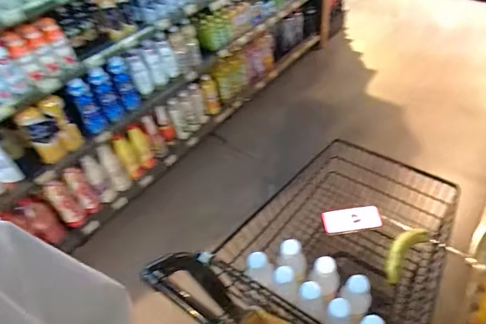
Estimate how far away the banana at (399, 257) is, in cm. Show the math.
Edge pixels: (426, 230), (388, 281)
Real size across the line of sight ≈ 16.6 cm
Apparent size = √((426 - 388)² + (281 - 230)²) = 64 px
Focal length ≈ 350 px
Distance = focal length · real size / apparent size = 350 · 16.6 / 64 = 90.8 cm
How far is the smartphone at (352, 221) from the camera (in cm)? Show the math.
Edge pixels: (323, 224), (380, 215)
Real size across the line of sight ≈ 17.1 cm
Apparent size = √((380 - 323)² + (224 - 215)²) = 58 px
Distance = focal length · real size / apparent size = 350 · 17.1 / 58 = 103.2 cm
